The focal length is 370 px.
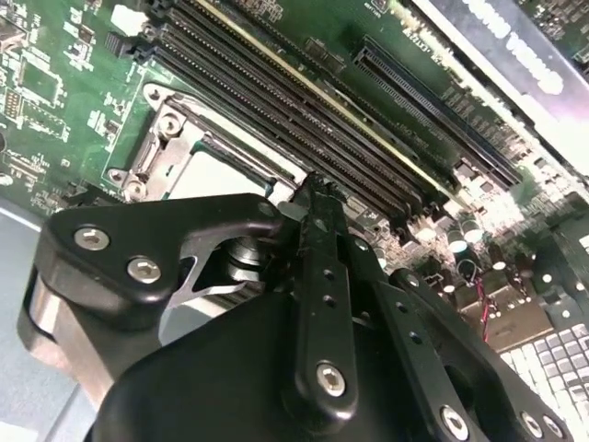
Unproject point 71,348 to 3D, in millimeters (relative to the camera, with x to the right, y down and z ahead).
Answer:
(-42, 25, 69)

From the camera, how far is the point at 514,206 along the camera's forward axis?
6.83 inches

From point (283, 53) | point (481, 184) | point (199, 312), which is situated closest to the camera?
point (283, 53)

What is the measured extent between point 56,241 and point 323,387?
5.4 centimetres

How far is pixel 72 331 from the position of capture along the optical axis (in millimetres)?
67

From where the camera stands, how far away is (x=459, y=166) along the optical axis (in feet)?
0.533

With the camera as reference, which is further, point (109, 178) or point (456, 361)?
point (109, 178)

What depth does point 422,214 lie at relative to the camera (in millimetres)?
169

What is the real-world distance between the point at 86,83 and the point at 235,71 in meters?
0.070

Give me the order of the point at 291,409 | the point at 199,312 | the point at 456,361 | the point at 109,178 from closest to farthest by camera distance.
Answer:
the point at 291,409
the point at 456,361
the point at 109,178
the point at 199,312

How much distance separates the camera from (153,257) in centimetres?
7.4

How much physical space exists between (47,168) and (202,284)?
0.487 ft

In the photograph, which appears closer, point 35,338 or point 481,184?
point 35,338

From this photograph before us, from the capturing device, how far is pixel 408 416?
6.6 cm

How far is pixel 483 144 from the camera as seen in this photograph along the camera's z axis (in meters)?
0.148

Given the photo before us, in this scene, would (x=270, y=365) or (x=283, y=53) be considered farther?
(x=283, y=53)

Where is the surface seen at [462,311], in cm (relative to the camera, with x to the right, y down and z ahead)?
(9.6, 5.2, 20.4)

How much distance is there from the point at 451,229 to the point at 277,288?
11.9cm

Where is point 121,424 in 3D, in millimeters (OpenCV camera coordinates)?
(-23, 28, 49)

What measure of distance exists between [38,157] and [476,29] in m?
0.208

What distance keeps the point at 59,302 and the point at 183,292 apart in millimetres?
30

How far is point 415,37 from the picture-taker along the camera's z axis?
133 mm

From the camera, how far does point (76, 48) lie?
5.92 inches
